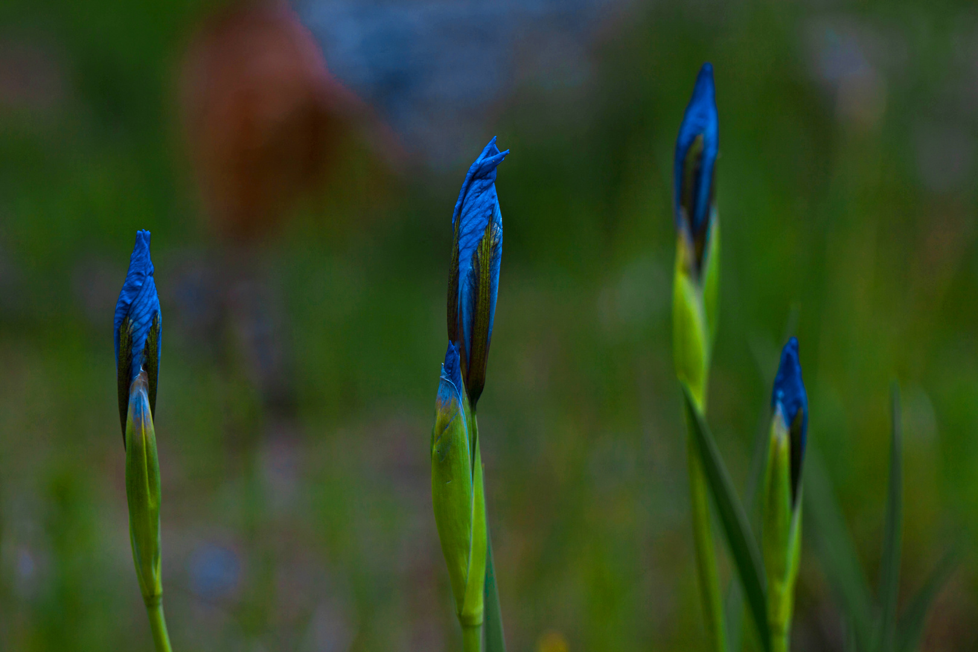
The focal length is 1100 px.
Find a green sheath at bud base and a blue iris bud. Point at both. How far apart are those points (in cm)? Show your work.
Green sheath at bud base: pixel (457, 497), depth ≈ 22.6 cm
Blue iris bud: pixel (476, 267), depth ≈ 22.3 cm
Gap across the image ≈ 4.7 cm
Depth gap = 22.6 - 22.3 = 0.3 cm
Distance = sqrt(gap across the image^2 + depth gap^2) = sqrt(4.7^2 + 0.3^2) = 4.7 cm
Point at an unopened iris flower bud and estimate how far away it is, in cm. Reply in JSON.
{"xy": [696, 236], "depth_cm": 29.0}
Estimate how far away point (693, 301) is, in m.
0.289
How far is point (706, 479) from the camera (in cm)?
27.6
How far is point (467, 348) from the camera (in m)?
0.227
